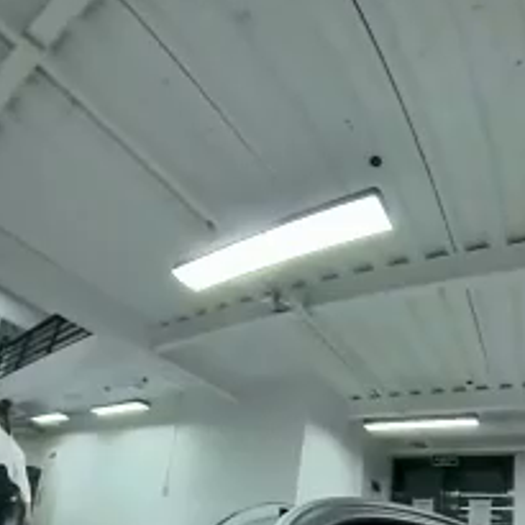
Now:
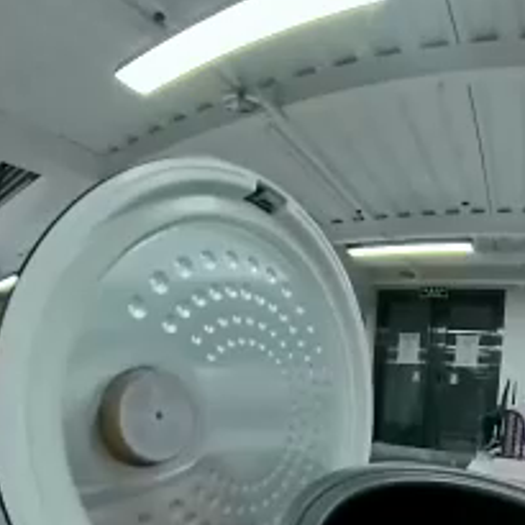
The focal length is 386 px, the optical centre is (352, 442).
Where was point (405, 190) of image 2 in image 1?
[417, 374]
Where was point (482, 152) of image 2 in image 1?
[482, 339]
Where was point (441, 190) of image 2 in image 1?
[449, 373]
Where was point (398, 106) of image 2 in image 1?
[407, 305]
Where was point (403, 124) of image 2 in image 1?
[412, 319]
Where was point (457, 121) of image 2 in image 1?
[458, 315]
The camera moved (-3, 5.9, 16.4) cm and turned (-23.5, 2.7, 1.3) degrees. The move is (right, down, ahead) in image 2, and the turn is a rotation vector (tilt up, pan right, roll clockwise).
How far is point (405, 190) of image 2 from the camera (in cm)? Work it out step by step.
In image 1: (417, 374)
Lens distortion: too large to triangulate
Depth by eye ~ 295.1 cm
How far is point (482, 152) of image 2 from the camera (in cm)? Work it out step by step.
In image 1: (482, 339)
Lens distortion: too large to triangulate
Depth by eye ~ 226.9 cm
